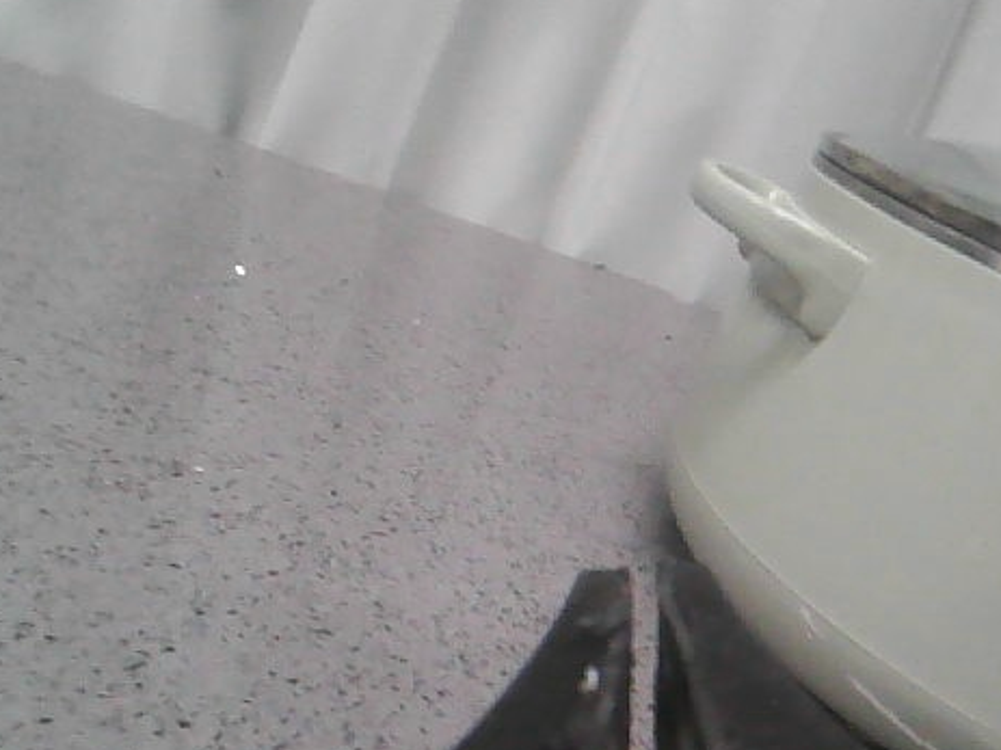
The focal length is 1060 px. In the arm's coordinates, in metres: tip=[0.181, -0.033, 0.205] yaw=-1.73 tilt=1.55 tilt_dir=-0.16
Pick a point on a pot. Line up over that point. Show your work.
Pot: at (991, 563)
Where the gripper would land: below the image
Offset right in the image ≈ 0.102 m
Offset up in the image ≈ 0.125 m
Image right, in the arm's axes = (cos(yaw), sin(yaw)) = (cos(-1.73), sin(-1.73)) = (-0.159, -0.987)
Image up, in the arm's axes = (-sin(yaw), cos(yaw)) = (0.987, -0.159)
Move = offset right × image right + offset up × image up = 0.102 × (-0.159, -0.987) + 0.125 × (0.987, -0.159) = (0.107, -0.121) m
Target = tip + move = (0.181, -0.033) + (0.107, -0.121) = (0.288, -0.154) m
Distance to move = √(0.107² + (-0.121)²) = 0.162 m
Lined up before the move (within 0.02 m)? 0.162 ≥ 0.02, so no
